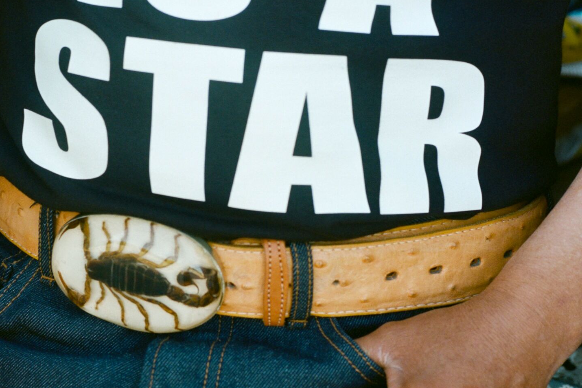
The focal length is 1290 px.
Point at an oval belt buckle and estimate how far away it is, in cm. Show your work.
Pixel: (136, 272)
Endpoints: (53, 248), (222, 299)
Apparent span = √((222 − 53)² + (299 − 248)²) = 177 px
Physical span ≈ 9.2 cm
Distance from the camera = focal length × physical span / apparent span = 1290 × 9.2 / 177 = 67.1 cm
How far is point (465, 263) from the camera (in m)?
0.69
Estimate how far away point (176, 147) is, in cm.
66.9
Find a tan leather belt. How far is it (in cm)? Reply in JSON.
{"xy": [335, 267], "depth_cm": 67.7}
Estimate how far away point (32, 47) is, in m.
0.71
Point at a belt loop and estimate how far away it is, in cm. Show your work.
Pixel: (301, 284)
Endpoints: (300, 327), (302, 243)
Apparent span = √((302 − 300)² + (327 − 243)²) = 84 px
Physical span ≈ 4.4 cm
Distance from the camera = focal length × physical span / apparent span = 1290 × 4.4 / 84 = 67.6 cm
